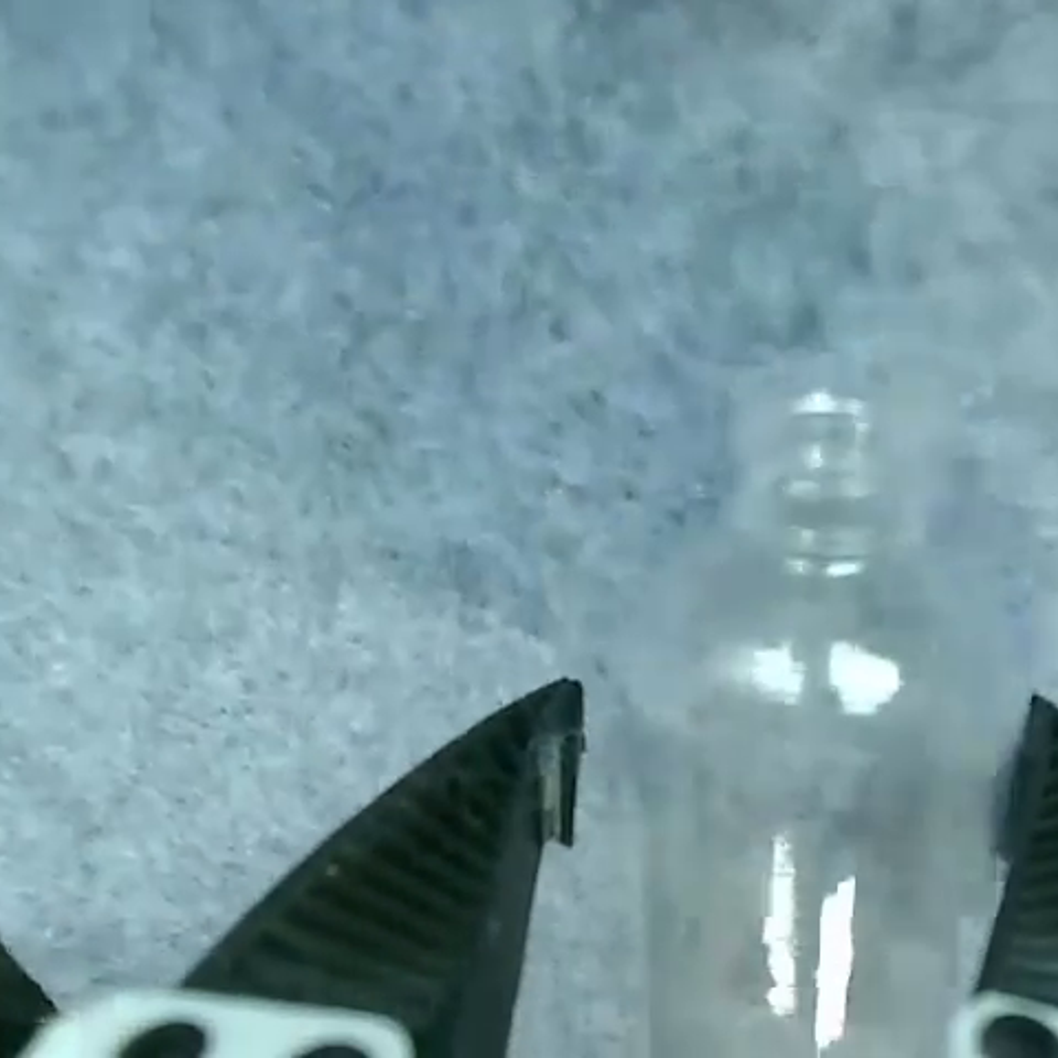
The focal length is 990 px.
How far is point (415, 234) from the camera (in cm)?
11.6
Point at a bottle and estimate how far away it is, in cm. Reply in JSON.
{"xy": [823, 759], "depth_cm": 13.2}
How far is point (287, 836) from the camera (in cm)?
16.1
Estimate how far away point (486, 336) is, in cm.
12.0
